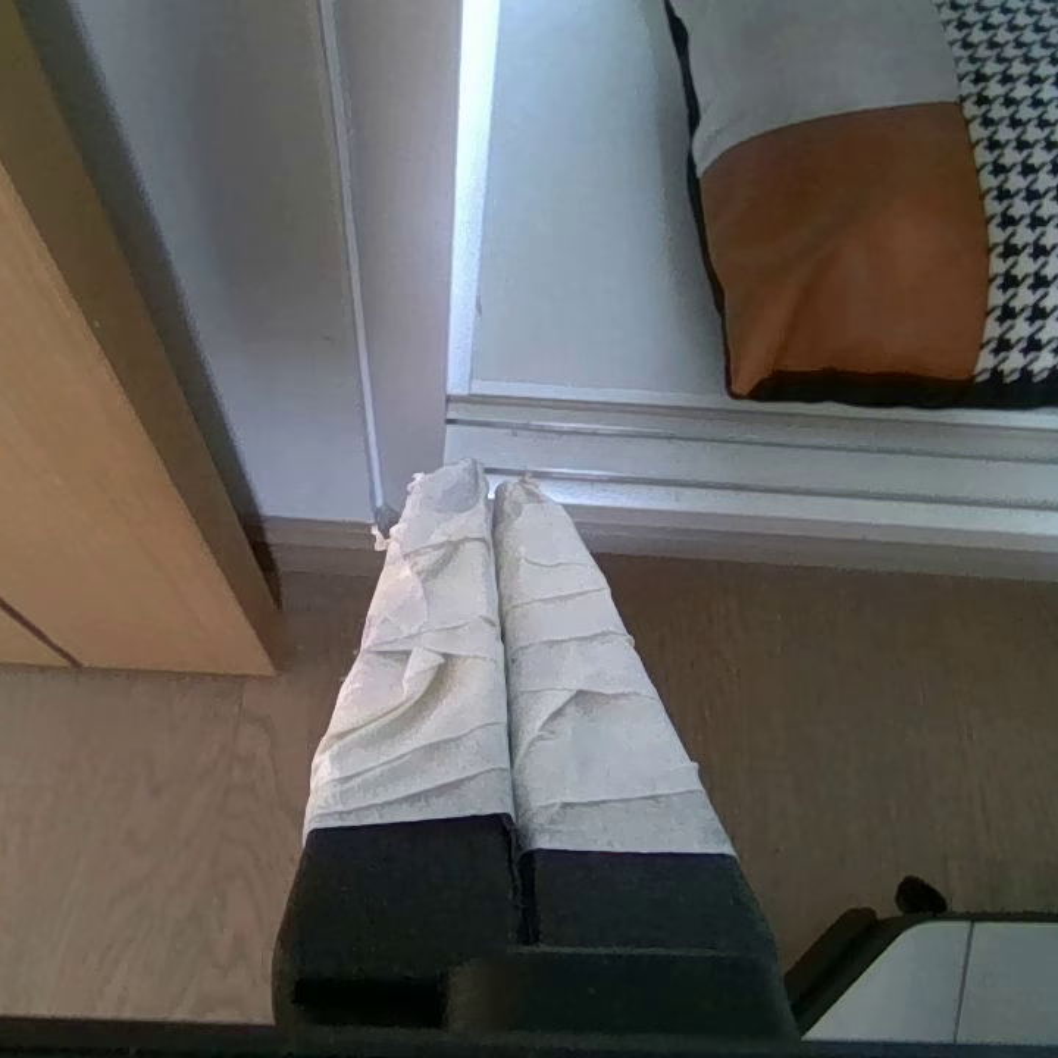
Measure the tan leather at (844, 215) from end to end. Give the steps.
Real span ≈ 19.6 cm
Opposite edges: (833, 117), (862, 374)
Span in pixels = √((862 − 833)² + (374 − 117)²) = 259 px
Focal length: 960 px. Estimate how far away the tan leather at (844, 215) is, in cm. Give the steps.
Depth = focal length × real span / span in pixels = 960 × 19.6 / 259 = 72.6 cm
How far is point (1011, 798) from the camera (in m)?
0.712
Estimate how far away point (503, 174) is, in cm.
84.2
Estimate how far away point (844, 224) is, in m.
0.664
